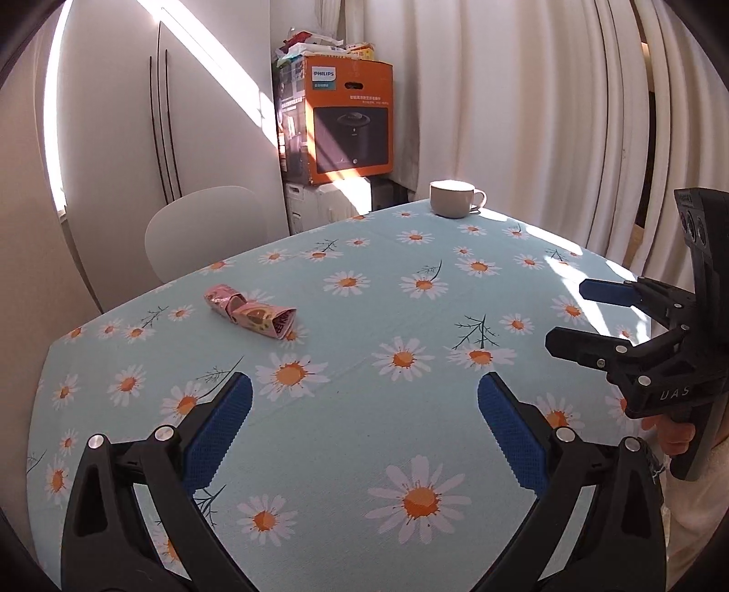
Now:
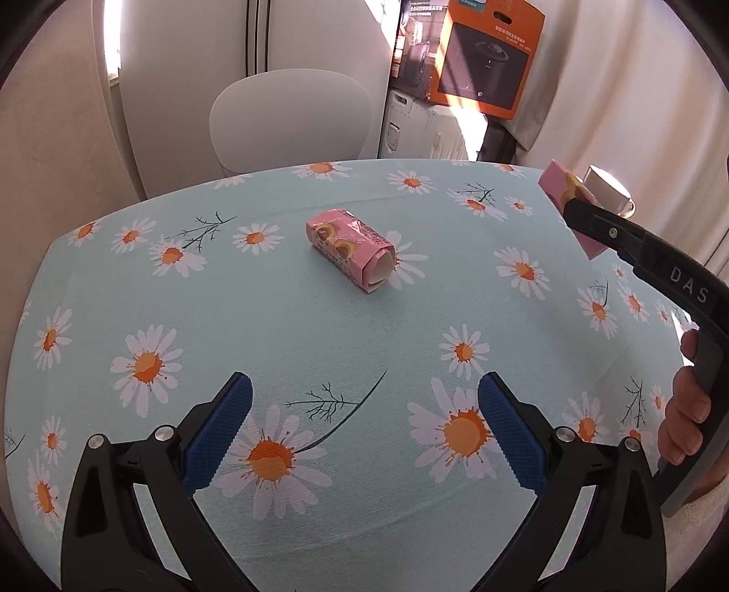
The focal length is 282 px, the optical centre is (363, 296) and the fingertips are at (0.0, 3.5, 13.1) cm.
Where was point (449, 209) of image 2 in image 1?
[301, 265]
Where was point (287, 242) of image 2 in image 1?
[197, 311]
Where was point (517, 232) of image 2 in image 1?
[356, 262]
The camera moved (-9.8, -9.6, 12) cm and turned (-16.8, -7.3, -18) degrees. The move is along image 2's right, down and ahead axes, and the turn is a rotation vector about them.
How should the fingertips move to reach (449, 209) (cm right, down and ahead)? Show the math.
In image 1: (301, 265)
Lens distortion: too large to triangulate
Depth by eye ~ 27.0 cm
Right of the camera ~ 8.8 cm
Down from the camera ~ -9.0 cm
From the fingertips = (right, down, depth) - fingertips = (8.8, -9.0, 27.0) - (0.0, 3.5, 13.1) = (8.8, -12.5, 13.9) cm
If I closed now, would that point be between the fingertips? no
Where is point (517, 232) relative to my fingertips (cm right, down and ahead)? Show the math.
In image 1: (356, 262)
Lens distortion: too large to triangulate
Depth by eye ~ 26.4 cm
Right of the camera ~ 16.5 cm
Down from the camera ~ -6.9 cm
From the fingertips = (right, down, depth) - fingertips = (16.5, -6.9, 26.4) - (0.0, 3.5, 13.1) = (16.5, -10.4, 13.3) cm
If I closed now, would that point be between the fingertips? no
